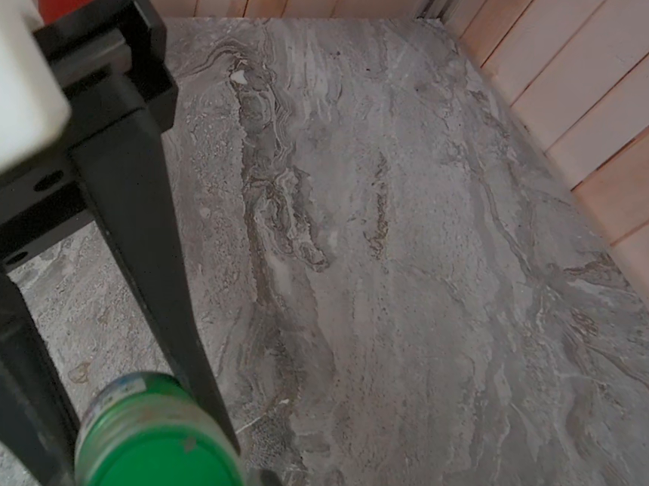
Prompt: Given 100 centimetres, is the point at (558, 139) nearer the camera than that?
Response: yep

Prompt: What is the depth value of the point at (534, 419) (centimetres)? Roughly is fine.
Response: 45 centimetres from the camera.

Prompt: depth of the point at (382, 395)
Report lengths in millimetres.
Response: 408 millimetres from the camera.

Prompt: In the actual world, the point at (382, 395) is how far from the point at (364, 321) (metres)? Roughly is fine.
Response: I get 0.06 metres.

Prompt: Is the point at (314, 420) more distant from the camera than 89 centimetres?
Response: nope

